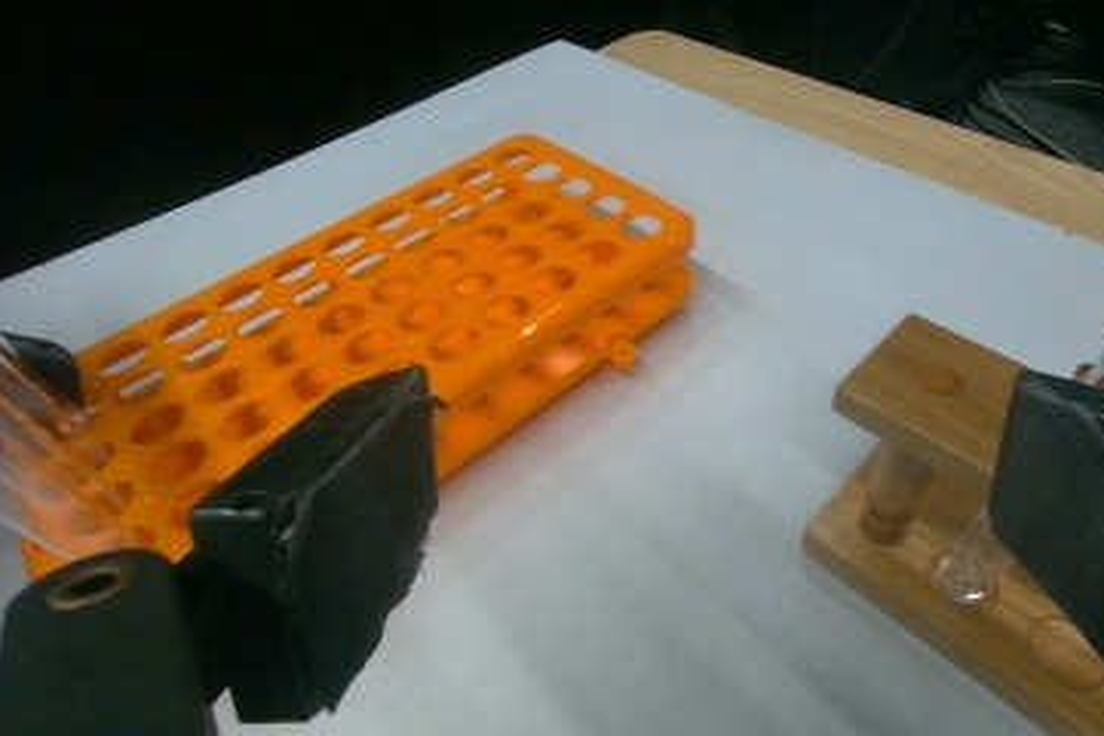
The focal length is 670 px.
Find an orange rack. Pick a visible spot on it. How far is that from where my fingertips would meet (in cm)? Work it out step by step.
Where the fingertips would meet: at (698, 405), depth ≈ 11.2 cm
Orange rack: at (495, 280), depth ≈ 25.8 cm
Ahead = object depth − fingertip depth = 25.8 − 11.2 = 14.6 cm
Right of the fingertips ≈ -6.7 cm
Down from the fingertips ≈ -4.0 cm
Total distance = √(ahead² + right² + down²) = √(14.6² + (-6.7)² + (-4.0)²) = 16.6 cm
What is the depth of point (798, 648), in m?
0.201
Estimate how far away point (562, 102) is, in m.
0.459
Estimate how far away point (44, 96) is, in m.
0.871
